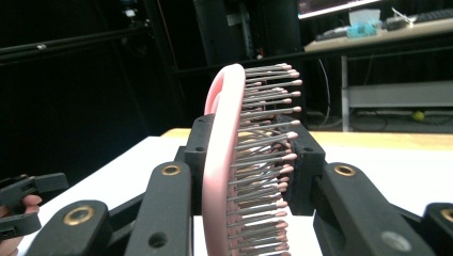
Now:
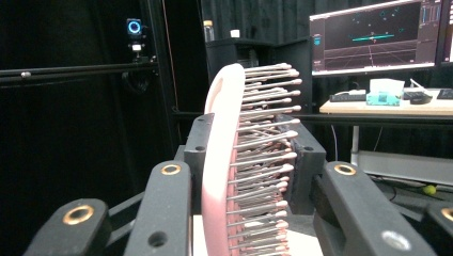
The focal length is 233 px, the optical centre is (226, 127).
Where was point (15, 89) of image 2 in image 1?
[36, 61]
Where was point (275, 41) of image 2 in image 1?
out of view
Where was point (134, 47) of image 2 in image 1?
[127, 13]
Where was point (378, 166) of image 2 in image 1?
[368, 99]
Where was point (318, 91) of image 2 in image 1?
[310, 35]
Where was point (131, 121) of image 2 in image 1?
[137, 83]
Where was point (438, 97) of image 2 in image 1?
[415, 22]
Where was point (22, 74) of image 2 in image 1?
[39, 47]
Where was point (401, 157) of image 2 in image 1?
[387, 87]
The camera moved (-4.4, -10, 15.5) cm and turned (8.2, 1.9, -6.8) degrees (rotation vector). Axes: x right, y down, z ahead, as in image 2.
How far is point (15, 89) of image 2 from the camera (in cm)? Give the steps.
In image 1: (36, 61)
Lens distortion: small
Without the rotation = (36, 61) rotated by (-8.2, -1.9, 6.8) degrees = (37, 73)
Shift in x = 37 - 15 = 22 px
Pixels from centre = 37 - 226 = -189 px
Depth = (focal length * move right - pixels from centre * move ahead) / shift = (233 * (-4.4) - (-189) * 15.5) / 22 = (-1025.2 - (-2929.5)) / 22 = 1904.3 / 22 = 86.6 cm
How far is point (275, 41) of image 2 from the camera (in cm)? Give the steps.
In image 1: out of view, so can't triangulate
Depth ~ 195.2 cm
